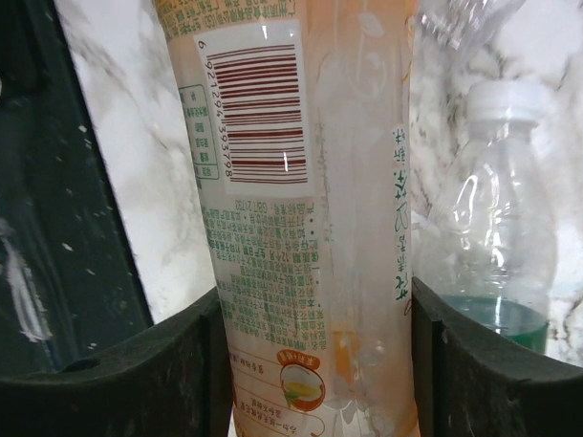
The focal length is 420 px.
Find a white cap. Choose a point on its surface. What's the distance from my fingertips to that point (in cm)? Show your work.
Where the fingertips would meet: at (323, 283), depth ≈ 14.9 cm
White cap: at (501, 99), depth ≈ 18.2 cm
Ahead = object depth − fingertip depth = 18.2 − 14.9 = 3.3 cm
Right of the fingertips ≈ 7.7 cm
Down from the fingertips ≈ -7.7 cm
Total distance = √(ahead² + right² + down²) = √(3.3² + 7.7² + (-7.7)²) = 11.4 cm
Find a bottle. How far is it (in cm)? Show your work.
Position in the image: (486, 252)
Opposite edges: (433, 204), (554, 220)
Size in the image = √((554 − 433)² + (220 − 204)²) = 122 px
True size ≈ 6.8 cm
Depth = focal length × true size ÷ size in the image = 420 × 6.8 ÷ 122 = 23.4 cm
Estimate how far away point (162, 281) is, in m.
0.238
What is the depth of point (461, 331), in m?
0.091
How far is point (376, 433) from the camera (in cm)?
10.8
